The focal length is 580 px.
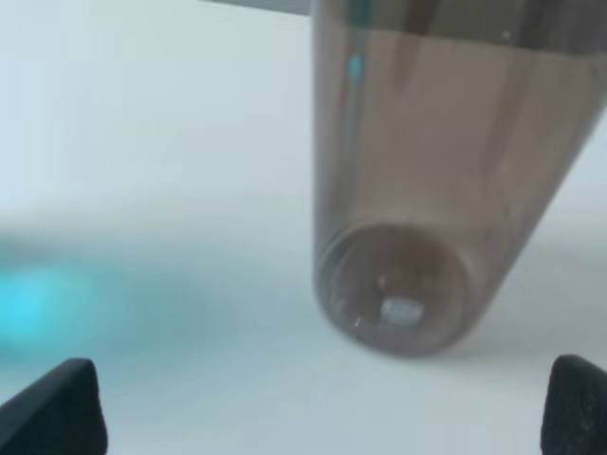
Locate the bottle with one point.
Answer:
(417, 190)

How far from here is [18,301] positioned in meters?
0.217

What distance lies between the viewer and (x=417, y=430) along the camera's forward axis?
194mm

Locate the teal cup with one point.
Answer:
(33, 301)
